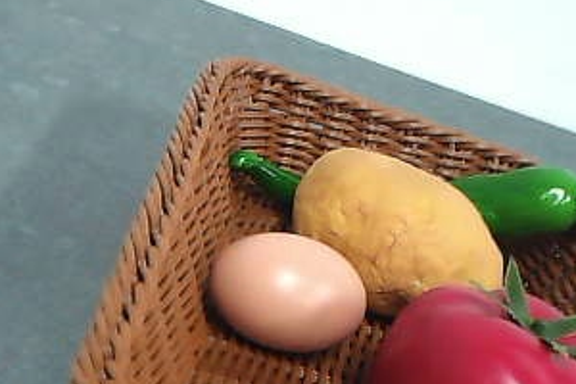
I'd like to know the width of the egg. Reply in plain English.
Answer:
Around 5.8 centimetres across.
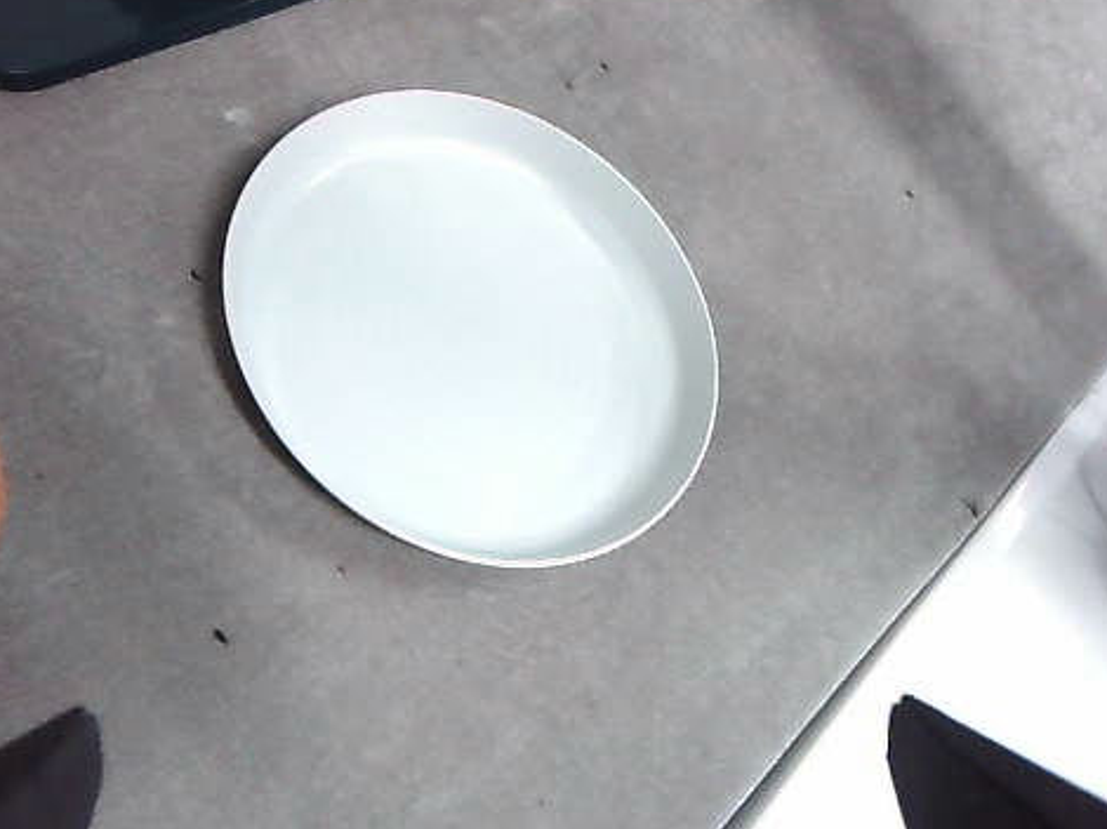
I'd like to know the width of the plate. Reply in plain English.
Answer:
Around 18.7 centimetres across.
